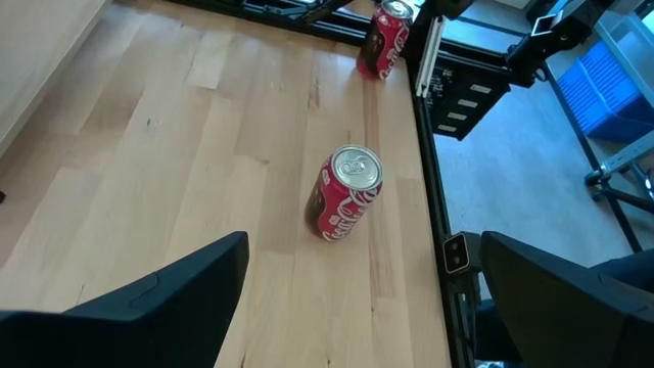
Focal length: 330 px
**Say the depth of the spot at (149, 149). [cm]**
The z-distance from the camera to the spot at (149, 149) is 42.2 cm.

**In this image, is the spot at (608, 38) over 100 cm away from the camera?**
Yes.

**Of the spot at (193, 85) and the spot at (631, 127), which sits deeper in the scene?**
Given the spot at (193, 85) and the spot at (631, 127), the farther one from the lens is the spot at (631, 127).

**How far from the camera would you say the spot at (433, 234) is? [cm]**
The range from the camera to the spot at (433, 234) is 46.7 cm.

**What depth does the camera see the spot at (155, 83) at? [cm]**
Looking through the camera, the spot at (155, 83) is about 47.8 cm away.

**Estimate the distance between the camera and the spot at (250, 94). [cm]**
Relative to the camera, the spot at (250, 94) sits at a depth of 51.2 cm.

